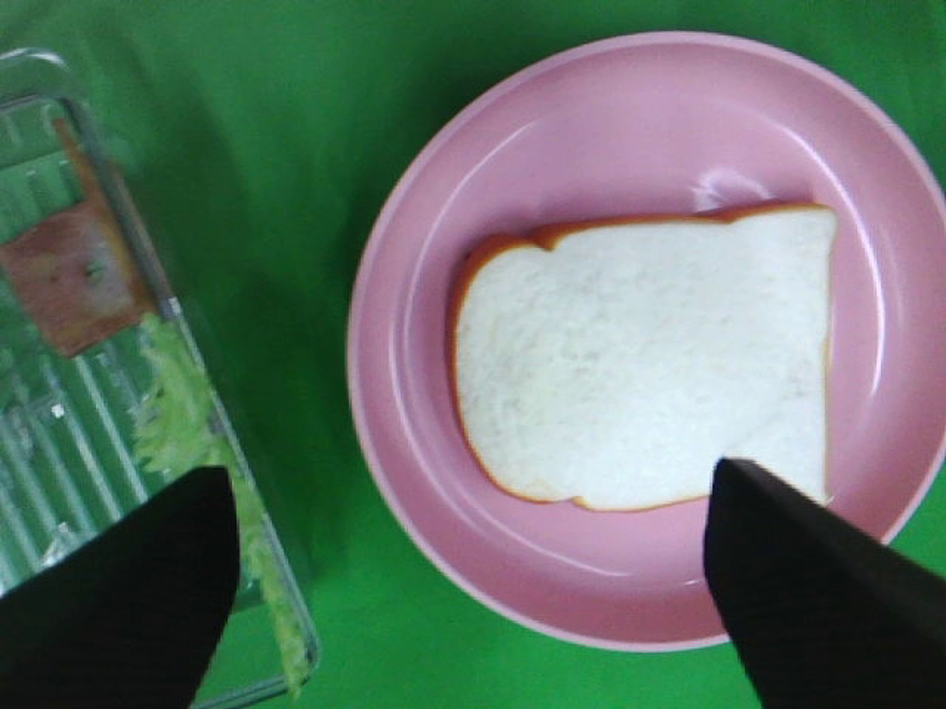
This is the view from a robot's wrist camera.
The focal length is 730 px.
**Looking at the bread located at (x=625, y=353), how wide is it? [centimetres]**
Roughly 13.0 cm.

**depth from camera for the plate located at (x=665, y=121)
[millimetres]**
Roughly 246 mm.

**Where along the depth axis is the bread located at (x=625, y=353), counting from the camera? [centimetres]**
Roughly 24.2 cm.

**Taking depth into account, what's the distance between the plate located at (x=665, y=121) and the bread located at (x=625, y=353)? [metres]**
Roughly 0.079 m.

